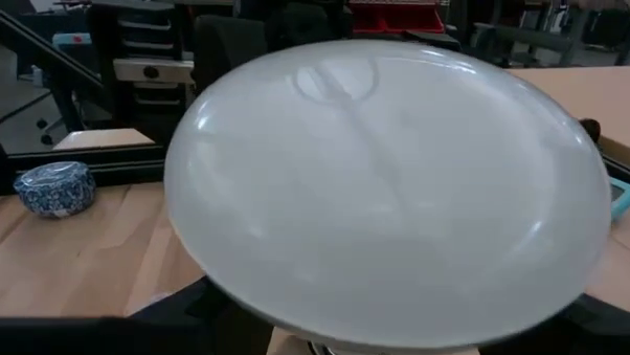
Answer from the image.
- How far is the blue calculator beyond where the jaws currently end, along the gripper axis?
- 0.227 metres
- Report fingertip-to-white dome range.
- 0.046 metres
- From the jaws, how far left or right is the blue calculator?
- right: 0.283 metres
